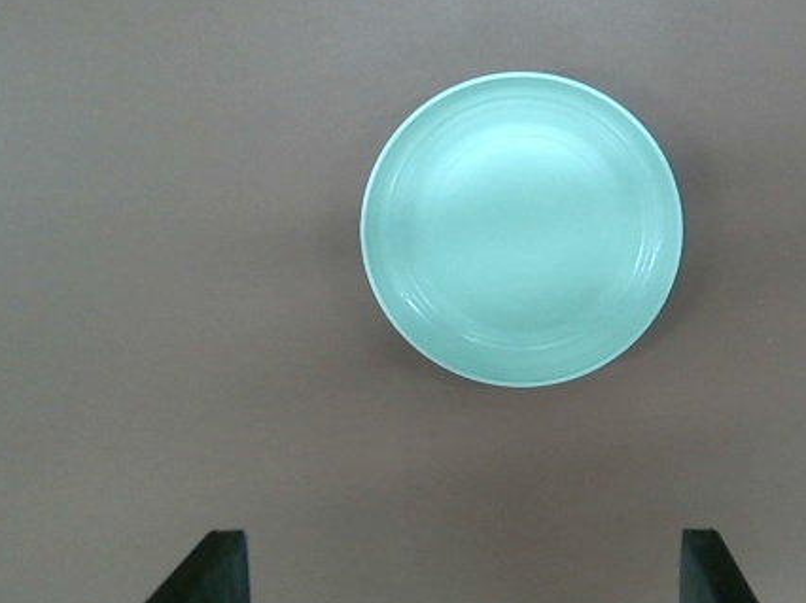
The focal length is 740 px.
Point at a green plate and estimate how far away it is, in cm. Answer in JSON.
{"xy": [521, 222], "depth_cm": 46.9}
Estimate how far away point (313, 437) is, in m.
0.510
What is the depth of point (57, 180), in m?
0.467
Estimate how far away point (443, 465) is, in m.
0.516
